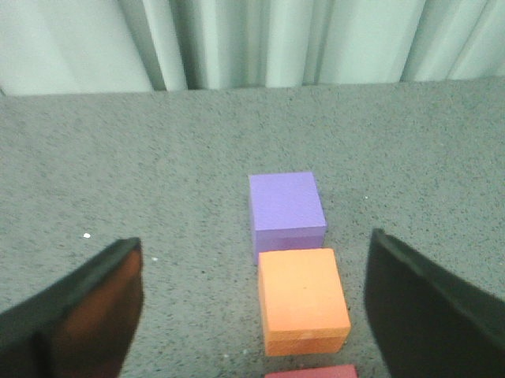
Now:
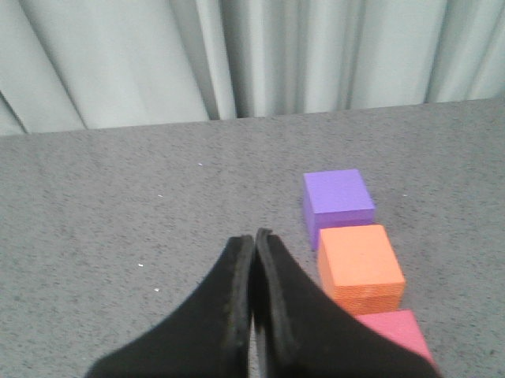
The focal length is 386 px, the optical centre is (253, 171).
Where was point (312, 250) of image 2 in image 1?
[254, 264]
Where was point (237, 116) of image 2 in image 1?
[187, 86]
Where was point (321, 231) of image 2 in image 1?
[260, 255]
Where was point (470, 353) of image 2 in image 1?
out of view
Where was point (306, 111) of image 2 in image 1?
[267, 84]
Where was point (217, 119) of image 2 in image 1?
[162, 89]
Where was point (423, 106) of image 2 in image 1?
[398, 86]
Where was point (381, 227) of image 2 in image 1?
[331, 251]
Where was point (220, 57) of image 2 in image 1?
[161, 17]
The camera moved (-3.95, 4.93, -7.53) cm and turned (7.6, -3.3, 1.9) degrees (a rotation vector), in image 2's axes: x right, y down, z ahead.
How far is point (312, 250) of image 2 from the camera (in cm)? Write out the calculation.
In image 1: (254, 264)
Lens distortion: small
Corrected for the turn = (254, 264) rotated by (-7.6, 3.3, -1.9) degrees = (281, 320)
Parallax in y = 320 − 250 = 70 px
Pixels from centre = 320 − 171 = 149 px
Depth = (focal length × move down − pixels from centre × move ahead) / parallax = (386 × 4.93 − 149 × (-7.53)) / 70 = (1902.98 − (-1121.97)) / 70 = 3024.95 / 70 = 43.2 cm
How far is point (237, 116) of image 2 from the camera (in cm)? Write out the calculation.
In image 1: (187, 86)
Lens distortion: small
Corrected for the turn = (187, 86) rotated by (-7.6, 3.3, -1.9) degrees = (209, 141)
Parallax in x = 209 − 237 = -28 px
Pixels from centre = 209 − 253 = -44 px
Depth = (focal length × move right − pixels from centre × move ahead) / parallax = (386 × (-3.95) − (-44) × (-7.53)) / (-28) = (-1524.7 − 331.32) / (-28) = -1856.02 / (-28) = 66.3 cm
